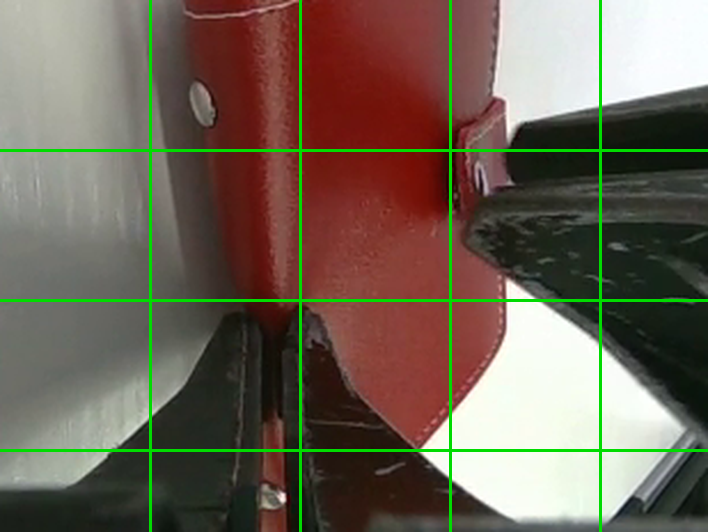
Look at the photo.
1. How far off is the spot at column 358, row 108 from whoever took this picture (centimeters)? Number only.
13.8
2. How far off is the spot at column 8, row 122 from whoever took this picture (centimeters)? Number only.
10.9
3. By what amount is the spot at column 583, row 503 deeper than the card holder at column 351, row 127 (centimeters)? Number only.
21.4
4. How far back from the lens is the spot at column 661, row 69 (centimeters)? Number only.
29.6
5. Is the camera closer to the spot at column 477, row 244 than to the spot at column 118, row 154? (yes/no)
No
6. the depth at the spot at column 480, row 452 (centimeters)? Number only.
26.0
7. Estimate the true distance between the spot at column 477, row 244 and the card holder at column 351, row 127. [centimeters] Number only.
3.8
